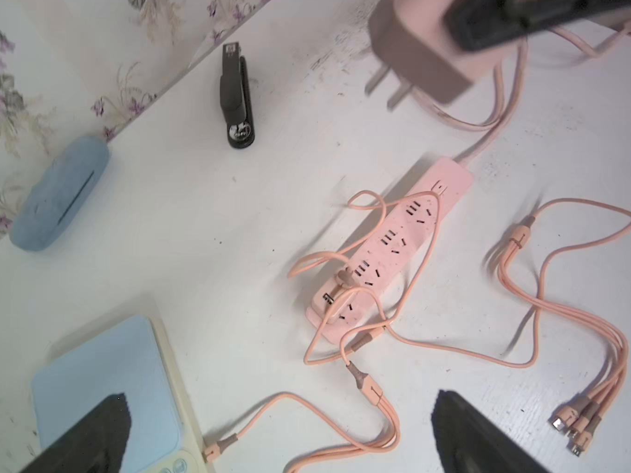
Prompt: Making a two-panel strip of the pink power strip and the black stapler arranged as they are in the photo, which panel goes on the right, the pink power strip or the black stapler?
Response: the pink power strip

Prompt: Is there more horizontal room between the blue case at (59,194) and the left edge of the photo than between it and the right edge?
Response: no

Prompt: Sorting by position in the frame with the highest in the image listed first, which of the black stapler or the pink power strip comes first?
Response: the black stapler

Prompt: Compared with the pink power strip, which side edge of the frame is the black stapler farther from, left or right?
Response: right

